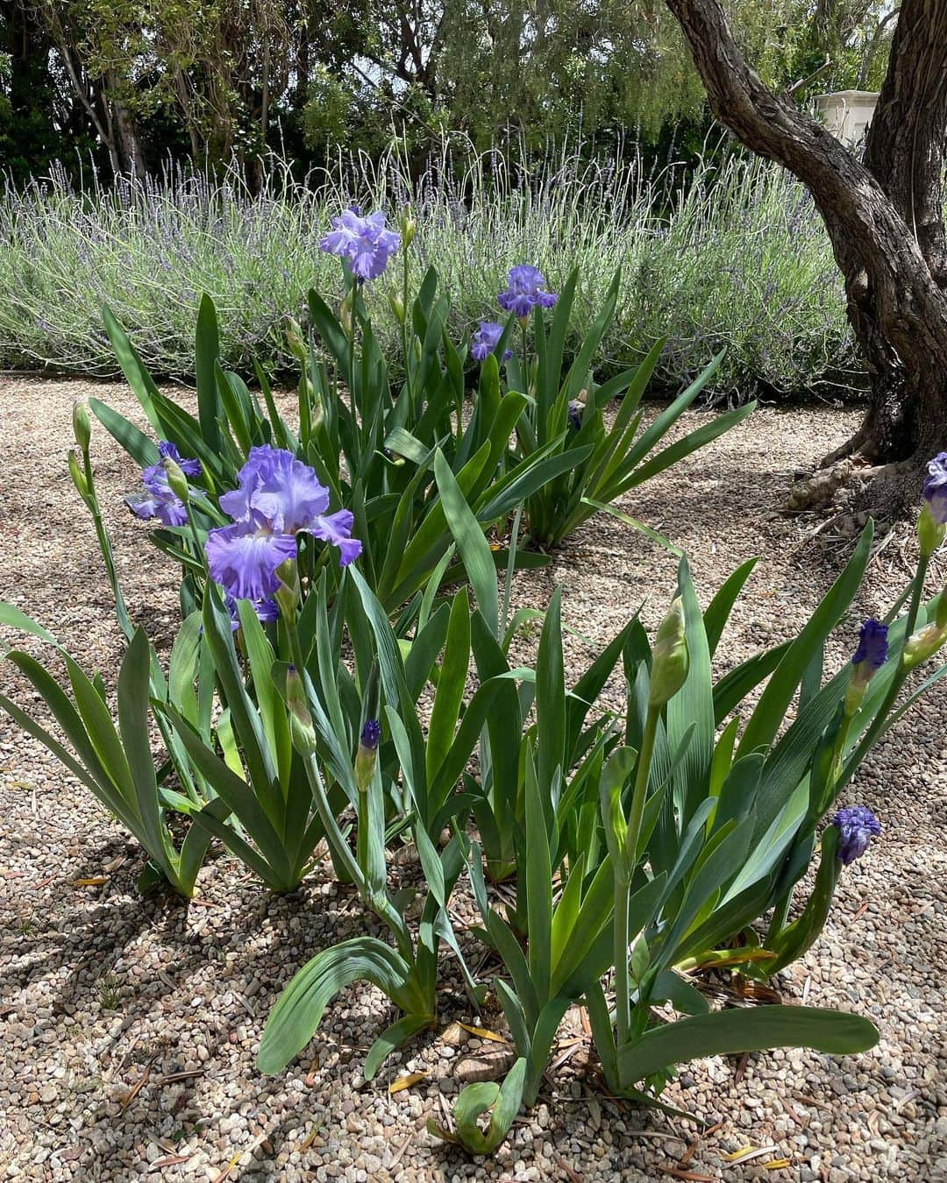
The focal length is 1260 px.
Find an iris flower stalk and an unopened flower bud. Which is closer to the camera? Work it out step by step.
Iris flower stalk: pixel (323, 806), depth ~ 106.7 cm
Unopened flower bud: pixel (669, 656), depth ~ 82.7 cm
Depths: 82.7 < 106.7
Closer to the camera: unopened flower bud
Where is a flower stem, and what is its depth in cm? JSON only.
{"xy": [626, 877], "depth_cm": 92.5}
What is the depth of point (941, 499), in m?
0.983
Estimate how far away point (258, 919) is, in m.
1.358
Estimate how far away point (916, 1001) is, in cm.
125.0
